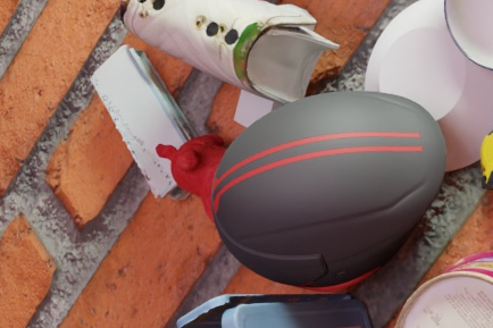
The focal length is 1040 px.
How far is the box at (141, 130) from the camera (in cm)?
121.5
